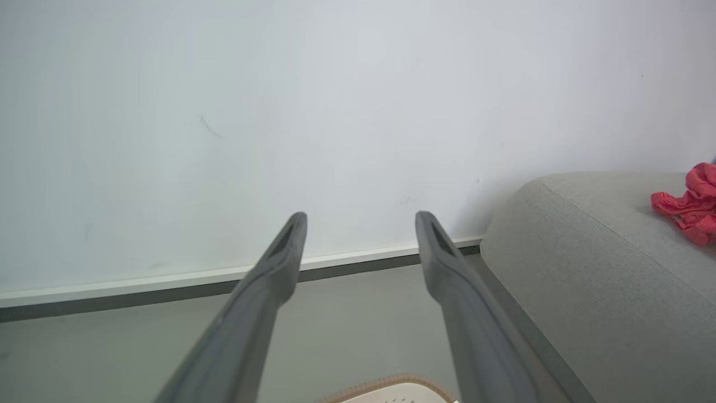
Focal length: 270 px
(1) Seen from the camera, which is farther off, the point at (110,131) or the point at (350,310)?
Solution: The point at (350,310)
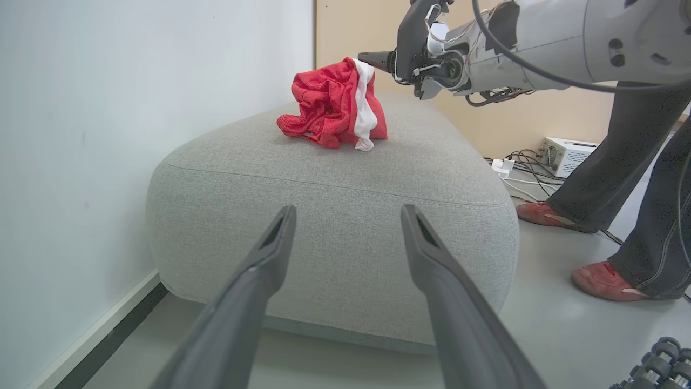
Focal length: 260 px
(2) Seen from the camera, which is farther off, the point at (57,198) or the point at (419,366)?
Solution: The point at (419,366)
